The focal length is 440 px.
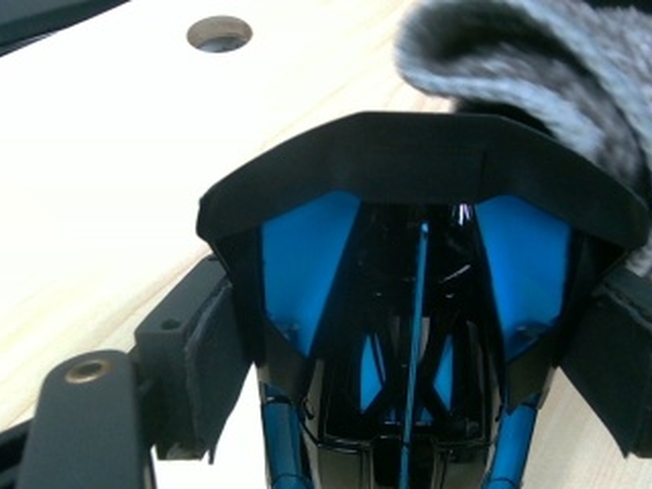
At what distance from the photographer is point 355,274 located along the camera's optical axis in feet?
0.26

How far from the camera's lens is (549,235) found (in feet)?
0.22

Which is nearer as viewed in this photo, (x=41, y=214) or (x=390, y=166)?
(x=390, y=166)

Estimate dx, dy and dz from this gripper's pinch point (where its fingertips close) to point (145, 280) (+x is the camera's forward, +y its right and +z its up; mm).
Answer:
(118, -109, -11)

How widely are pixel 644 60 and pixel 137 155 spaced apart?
0.26 metres

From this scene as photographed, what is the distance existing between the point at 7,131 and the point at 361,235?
0.30 metres

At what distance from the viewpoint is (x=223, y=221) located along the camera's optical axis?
0.240 feet

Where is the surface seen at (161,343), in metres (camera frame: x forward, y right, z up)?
(0.064, -0.023, -0.014)

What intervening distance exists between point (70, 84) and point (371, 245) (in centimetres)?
31.4

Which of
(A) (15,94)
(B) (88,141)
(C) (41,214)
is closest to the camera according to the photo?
(C) (41,214)

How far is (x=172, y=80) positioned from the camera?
31.3cm

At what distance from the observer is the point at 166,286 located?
0.749 feet

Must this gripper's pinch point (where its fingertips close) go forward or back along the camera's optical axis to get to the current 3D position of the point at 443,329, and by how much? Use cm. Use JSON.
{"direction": "back", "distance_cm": 3.5}

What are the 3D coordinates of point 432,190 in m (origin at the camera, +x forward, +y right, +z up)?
(0.063, 0.015, 0.008)

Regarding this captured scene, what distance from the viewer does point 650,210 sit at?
0.09 metres

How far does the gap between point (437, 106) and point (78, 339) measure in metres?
0.25

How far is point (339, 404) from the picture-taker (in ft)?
0.27

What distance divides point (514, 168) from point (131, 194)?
0.24 metres

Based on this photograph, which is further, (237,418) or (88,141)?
(88,141)

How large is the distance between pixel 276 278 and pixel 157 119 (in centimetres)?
25.2

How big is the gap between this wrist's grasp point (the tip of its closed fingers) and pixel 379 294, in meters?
0.04

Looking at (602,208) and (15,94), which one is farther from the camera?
(15,94)

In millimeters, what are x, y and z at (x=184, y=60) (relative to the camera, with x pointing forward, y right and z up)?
(325, -101, 133)

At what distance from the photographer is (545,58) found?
0.09 meters

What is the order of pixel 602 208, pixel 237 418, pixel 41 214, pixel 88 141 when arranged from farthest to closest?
pixel 88 141 > pixel 41 214 > pixel 237 418 > pixel 602 208

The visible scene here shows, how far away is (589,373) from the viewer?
0.230 feet

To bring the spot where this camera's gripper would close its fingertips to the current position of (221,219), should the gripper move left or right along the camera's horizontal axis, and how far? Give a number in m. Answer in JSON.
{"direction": "left", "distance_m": 0.035}
